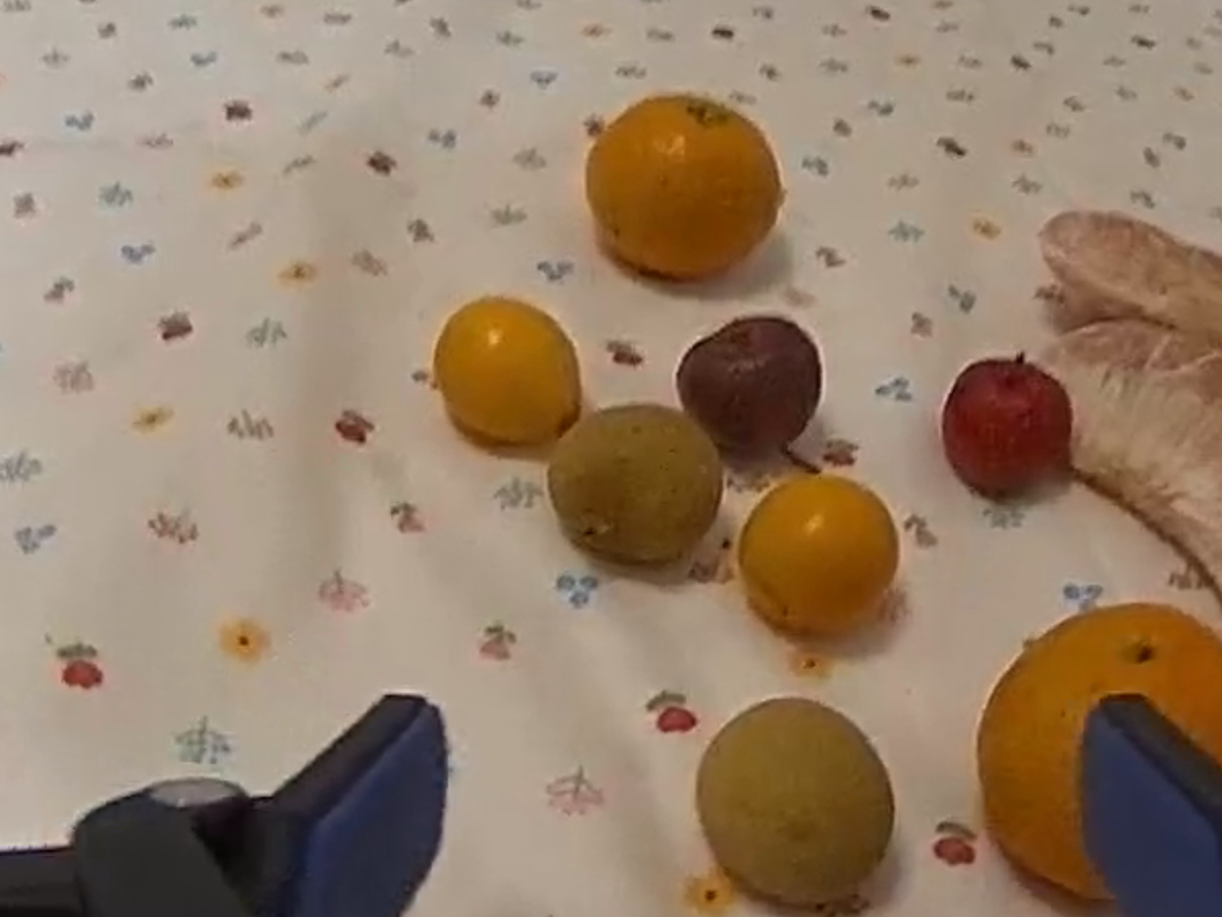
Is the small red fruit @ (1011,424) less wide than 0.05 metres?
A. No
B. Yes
B

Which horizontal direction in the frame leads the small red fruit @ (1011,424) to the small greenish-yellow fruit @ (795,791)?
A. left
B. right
A

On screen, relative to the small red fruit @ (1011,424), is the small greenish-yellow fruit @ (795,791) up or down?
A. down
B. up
A

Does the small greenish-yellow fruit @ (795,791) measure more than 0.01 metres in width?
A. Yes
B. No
A

